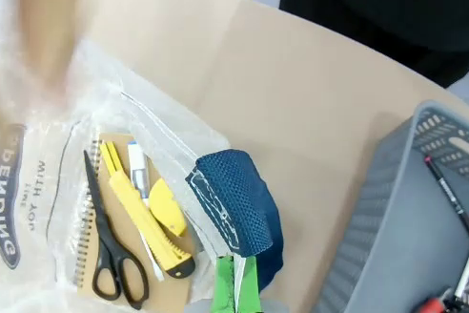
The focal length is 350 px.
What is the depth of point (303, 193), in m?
0.36
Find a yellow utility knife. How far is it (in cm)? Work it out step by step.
Pixel: (173, 259)
Edge pixels: (101, 152), (186, 276)
Size in the image = √((186 - 101)² + (276 - 152)²) = 150 px
True size ≈ 15.5 cm
Distance from the camera = focal length × true size / size in the image = 350 × 15.5 / 150 = 36.2 cm
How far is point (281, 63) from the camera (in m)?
0.37
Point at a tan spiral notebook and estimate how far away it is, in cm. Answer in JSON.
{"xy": [168, 295], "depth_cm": 35.7}
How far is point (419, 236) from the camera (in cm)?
32.4
